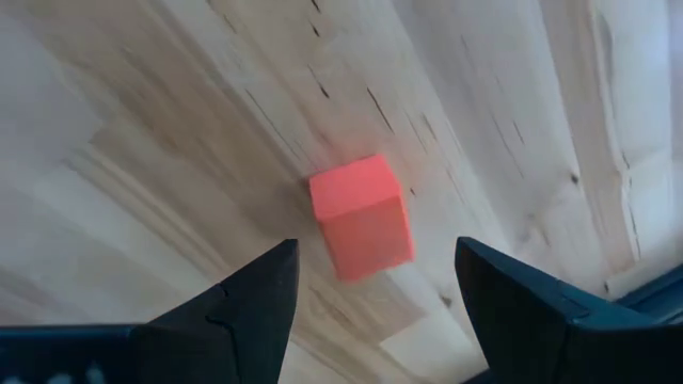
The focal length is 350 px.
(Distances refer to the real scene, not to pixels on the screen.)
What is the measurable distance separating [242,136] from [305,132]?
0.076 feet

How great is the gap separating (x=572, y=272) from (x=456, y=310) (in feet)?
0.259

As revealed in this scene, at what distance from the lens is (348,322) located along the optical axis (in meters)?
0.196

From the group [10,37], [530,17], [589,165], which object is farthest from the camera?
[589,165]

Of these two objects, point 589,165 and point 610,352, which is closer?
point 610,352

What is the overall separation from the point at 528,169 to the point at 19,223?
0.213 meters

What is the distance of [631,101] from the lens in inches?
6.12

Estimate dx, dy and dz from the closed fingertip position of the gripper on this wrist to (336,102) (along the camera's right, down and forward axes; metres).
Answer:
(-0.015, -0.052, 0.019)

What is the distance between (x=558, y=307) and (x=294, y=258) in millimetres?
63

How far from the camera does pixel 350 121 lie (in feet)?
0.436

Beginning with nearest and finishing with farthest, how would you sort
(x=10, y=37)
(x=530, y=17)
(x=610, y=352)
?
(x=610, y=352)
(x=10, y=37)
(x=530, y=17)

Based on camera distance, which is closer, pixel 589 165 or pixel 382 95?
pixel 382 95

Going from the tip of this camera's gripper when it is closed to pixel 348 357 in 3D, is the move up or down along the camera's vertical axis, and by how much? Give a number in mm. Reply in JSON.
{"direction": "down", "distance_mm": 85}

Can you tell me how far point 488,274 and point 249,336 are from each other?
0.187 feet

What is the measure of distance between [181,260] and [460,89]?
5.41 inches

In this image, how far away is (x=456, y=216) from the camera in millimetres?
170

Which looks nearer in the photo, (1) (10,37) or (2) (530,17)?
(1) (10,37)

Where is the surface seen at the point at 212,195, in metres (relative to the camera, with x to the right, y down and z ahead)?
(-0.054, 0.001, 0.137)

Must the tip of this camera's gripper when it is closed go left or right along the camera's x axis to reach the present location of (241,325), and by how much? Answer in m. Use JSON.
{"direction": "left", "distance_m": 0.030}

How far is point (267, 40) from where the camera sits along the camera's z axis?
0.112 meters

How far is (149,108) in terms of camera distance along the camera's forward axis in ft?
0.379

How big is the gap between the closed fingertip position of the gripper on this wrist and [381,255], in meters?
0.018

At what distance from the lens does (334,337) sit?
20.0 centimetres

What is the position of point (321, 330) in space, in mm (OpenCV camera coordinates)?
(-15, 78, 195)

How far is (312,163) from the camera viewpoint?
139 mm

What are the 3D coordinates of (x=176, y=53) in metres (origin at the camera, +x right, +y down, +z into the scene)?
(-0.055, -0.044, 0.109)

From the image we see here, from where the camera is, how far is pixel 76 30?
0.100 metres
